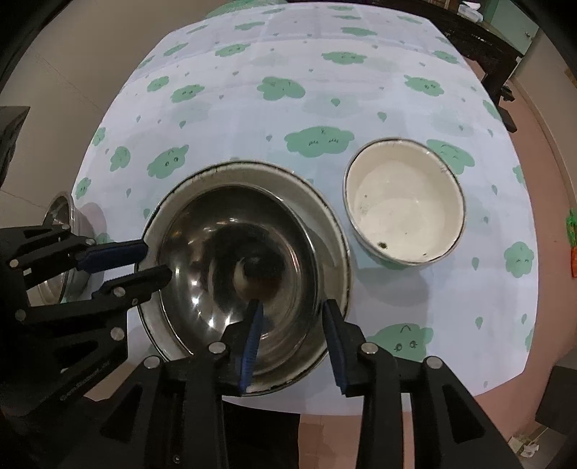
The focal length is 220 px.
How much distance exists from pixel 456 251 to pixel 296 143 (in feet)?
0.655

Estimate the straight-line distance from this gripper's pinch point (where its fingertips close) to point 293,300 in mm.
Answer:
16

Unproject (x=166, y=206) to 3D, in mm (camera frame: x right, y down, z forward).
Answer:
(-97, -33, 151)

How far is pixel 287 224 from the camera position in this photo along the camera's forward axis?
0.142m

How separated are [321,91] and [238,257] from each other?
22.6cm

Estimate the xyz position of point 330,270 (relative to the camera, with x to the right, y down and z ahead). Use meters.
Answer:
(0.023, 0.013, 0.129)

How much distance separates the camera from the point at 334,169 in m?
0.205

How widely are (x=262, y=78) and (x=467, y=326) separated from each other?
39.4cm

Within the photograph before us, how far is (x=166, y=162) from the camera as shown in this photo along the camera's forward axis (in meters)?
0.237

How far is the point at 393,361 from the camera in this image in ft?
0.209

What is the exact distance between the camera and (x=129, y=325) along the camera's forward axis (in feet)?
0.649

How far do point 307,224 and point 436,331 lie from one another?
0.160 metres

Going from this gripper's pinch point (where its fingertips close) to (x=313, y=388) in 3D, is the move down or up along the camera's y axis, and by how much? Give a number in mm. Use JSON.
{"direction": "down", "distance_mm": 89}

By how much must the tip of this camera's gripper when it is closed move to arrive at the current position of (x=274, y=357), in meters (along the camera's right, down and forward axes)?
(-0.012, 0.034, 0.001)

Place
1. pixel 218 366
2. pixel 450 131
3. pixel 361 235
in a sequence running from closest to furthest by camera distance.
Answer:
pixel 218 366 < pixel 361 235 < pixel 450 131

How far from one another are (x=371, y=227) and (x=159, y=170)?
26.0 centimetres

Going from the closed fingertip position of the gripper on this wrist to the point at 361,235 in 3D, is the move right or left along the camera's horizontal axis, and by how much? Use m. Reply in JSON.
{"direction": "right", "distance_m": 0.047}

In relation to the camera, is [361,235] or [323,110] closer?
[361,235]

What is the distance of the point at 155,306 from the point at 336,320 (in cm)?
13.5

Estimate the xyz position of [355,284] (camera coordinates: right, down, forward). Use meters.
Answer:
(0.056, 0.031, 0.185)

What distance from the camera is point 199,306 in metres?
0.157

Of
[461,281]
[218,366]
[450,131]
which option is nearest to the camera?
[218,366]

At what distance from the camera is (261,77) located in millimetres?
243

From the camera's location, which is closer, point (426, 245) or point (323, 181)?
point (426, 245)

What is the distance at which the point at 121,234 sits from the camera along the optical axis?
229 mm

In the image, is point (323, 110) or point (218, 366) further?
point (323, 110)

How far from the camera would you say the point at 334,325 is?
93 mm
